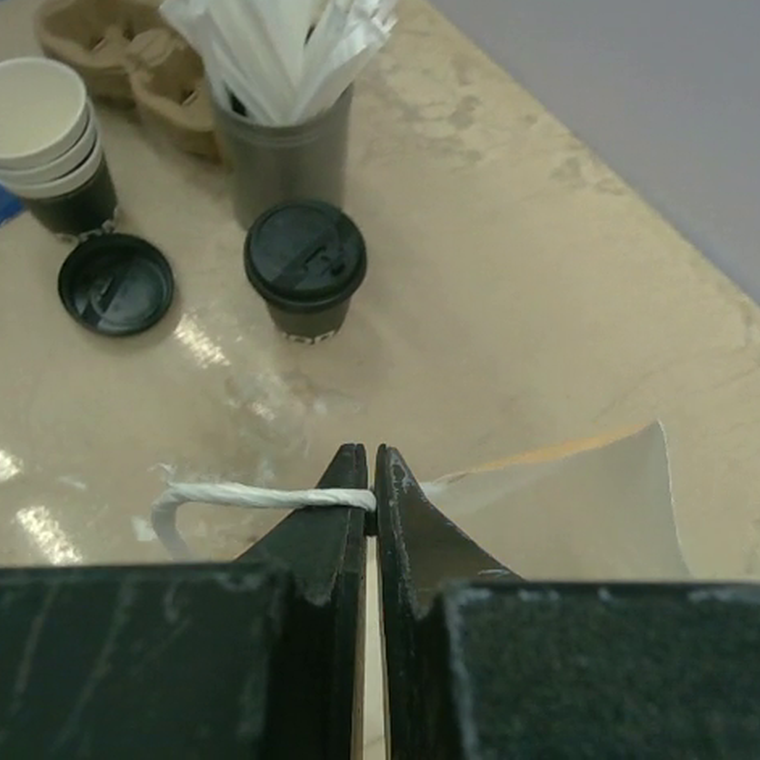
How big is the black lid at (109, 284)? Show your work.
Real size ≈ 9.1 cm
Edges: (58, 284), (173, 284)
Apparent size = 173 - 58 = 115 px
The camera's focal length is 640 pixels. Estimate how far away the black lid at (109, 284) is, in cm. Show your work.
Distance from the camera = focal length × real size / apparent size = 640 × 9.1 / 115 = 50.6 cm
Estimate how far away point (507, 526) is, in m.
0.513
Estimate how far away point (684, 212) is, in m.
0.614
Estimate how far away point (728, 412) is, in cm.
56.8
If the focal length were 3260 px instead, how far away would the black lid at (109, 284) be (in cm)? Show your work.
Distance from the camera = focal length × real size / apparent size = 3260 × 9.1 / 115 = 258.0 cm
